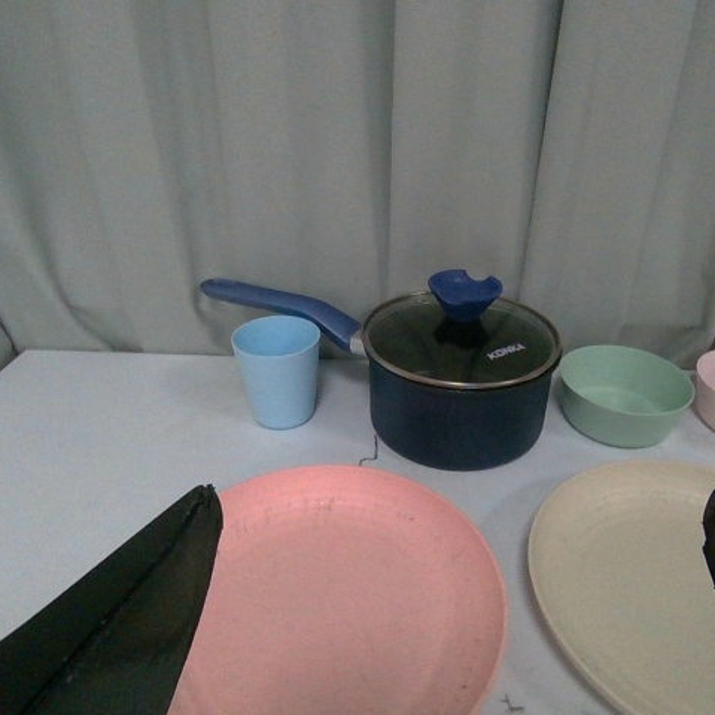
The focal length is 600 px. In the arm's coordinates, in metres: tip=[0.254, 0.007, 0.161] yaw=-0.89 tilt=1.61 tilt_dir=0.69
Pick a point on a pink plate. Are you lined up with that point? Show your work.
Pink plate: at (343, 589)
Going straight down, the gripper lands: below the image
Error right in the image ≈ -0.035 m
Error up in the image ≈ 0.198 m
Image right, in the arm's axes = (cos(yaw), sin(yaw)) = (cos(-0.89), sin(-0.89)) = (0.629, -0.777)
Image up, in the arm's axes = (-sin(yaw), cos(yaw)) = (0.777, 0.629)
Move = error right × image right + error up × image up = -0.035 × (0.629, -0.777) + 0.198 × (0.777, 0.629) = (0.132, 0.152) m
Goal = tip + move = (0.254, 0.007) + (0.132, 0.152) = (0.386, 0.159) m
Distance to move = √(0.132² + 0.152²) = 0.201 m
Lined up (within 0.02 m)? 0.201 ≥ 0.02, so no
